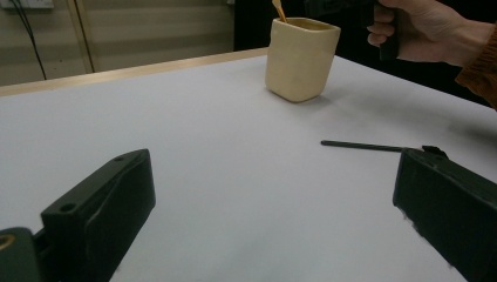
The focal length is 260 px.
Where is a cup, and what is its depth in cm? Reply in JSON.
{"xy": [301, 60], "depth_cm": 35.9}
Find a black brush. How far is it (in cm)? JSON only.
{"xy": [366, 146], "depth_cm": 31.8}
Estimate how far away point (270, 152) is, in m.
0.292
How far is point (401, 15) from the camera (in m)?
0.349
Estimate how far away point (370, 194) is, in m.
0.254
